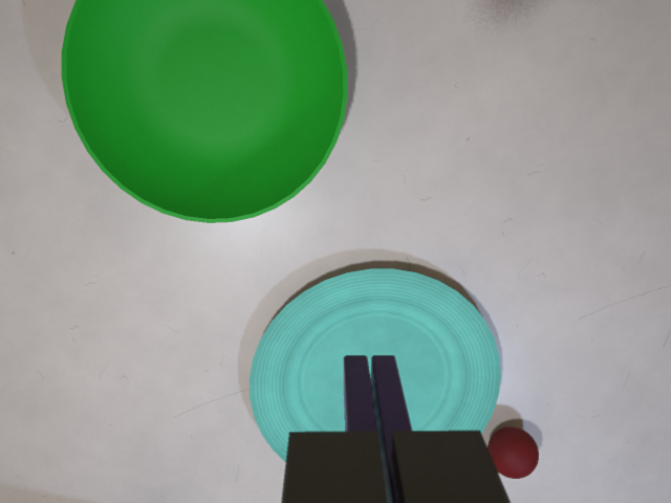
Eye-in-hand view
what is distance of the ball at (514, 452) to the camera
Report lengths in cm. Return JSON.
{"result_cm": 45.3}

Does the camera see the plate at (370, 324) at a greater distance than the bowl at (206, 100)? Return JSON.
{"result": true}

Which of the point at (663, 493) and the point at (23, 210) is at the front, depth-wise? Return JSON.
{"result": "point at (23, 210)"}

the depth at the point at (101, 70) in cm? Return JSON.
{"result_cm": 36.4}

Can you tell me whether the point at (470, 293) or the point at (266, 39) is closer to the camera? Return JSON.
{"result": "point at (266, 39)"}

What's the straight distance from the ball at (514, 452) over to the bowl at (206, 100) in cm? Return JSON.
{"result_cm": 37.1}

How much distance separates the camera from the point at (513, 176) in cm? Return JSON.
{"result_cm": 42.1}

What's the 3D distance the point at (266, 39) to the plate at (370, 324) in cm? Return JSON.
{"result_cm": 23.2}

